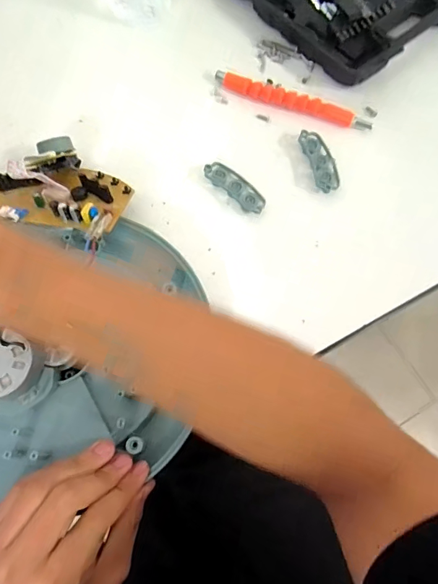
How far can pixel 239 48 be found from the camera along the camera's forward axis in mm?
472

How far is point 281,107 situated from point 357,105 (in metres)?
0.080

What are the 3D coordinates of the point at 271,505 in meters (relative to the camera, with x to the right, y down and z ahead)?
(0.048, 0.198, 0.400)

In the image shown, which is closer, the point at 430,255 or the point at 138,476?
the point at 138,476

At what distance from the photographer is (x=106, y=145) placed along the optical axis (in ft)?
1.439

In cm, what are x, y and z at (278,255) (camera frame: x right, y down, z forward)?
(5.5, -3.3, 39.6)

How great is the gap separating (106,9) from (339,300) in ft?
1.404

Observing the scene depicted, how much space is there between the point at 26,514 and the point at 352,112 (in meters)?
0.433

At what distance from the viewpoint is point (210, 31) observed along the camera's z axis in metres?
0.477

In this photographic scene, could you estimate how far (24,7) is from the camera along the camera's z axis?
1.660ft

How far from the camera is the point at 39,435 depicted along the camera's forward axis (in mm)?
321

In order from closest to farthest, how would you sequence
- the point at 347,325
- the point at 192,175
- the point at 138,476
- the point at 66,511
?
the point at 66,511 < the point at 138,476 < the point at 347,325 < the point at 192,175

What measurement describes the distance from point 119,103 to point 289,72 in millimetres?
184

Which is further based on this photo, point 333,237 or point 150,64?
point 150,64

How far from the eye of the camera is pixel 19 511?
0.894ft

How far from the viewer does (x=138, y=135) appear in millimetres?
442

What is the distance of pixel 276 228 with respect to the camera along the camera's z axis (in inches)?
15.92

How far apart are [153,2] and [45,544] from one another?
522 mm

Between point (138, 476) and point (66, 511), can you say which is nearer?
point (66, 511)

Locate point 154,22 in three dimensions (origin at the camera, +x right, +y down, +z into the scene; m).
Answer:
(-0.072, -0.303, 0.485)

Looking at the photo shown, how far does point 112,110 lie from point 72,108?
0.140 feet

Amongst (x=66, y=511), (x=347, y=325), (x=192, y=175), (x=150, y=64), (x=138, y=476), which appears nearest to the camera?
(x=66, y=511)

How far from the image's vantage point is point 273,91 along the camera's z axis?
0.443 metres
